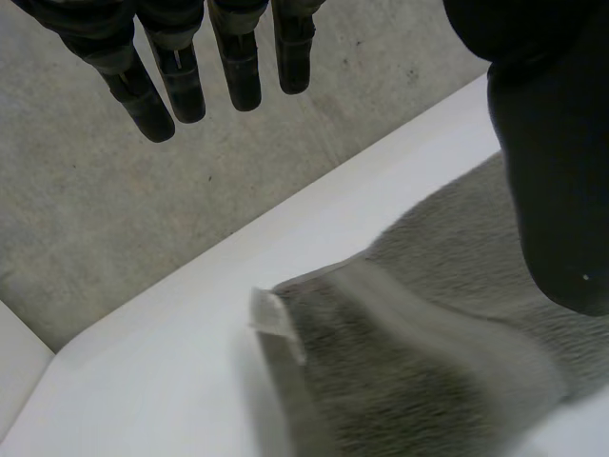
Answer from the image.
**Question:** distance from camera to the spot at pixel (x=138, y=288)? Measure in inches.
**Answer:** Roughly 24.4 in

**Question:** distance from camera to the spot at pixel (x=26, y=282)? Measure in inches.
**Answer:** Roughly 22.3 in

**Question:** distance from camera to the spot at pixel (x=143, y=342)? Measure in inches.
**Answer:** Roughly 17.5 in

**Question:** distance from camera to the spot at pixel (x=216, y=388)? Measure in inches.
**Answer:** Roughly 11.7 in

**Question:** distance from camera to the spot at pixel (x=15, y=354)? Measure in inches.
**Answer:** Roughly 19.9 in

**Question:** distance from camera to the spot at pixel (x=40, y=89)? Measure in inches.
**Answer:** Roughly 20.6 in

